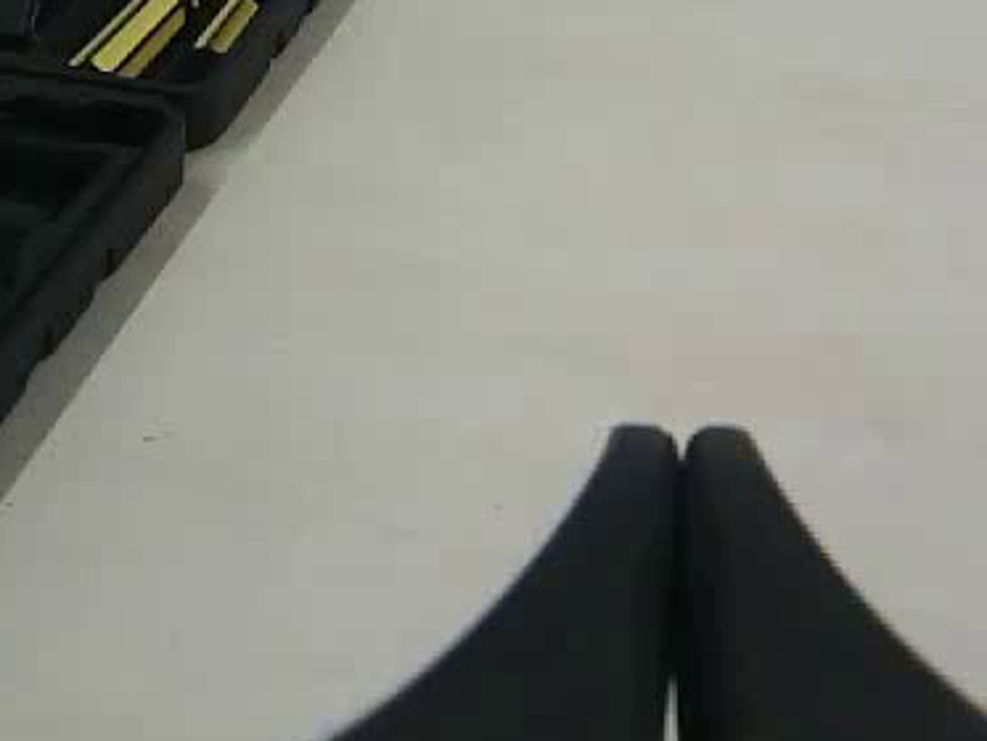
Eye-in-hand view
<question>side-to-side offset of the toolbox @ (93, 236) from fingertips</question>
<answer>left: 160mm</answer>
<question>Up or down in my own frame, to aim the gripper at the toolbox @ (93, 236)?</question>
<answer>down</answer>
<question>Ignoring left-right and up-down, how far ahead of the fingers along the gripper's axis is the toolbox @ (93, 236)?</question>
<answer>254mm</answer>
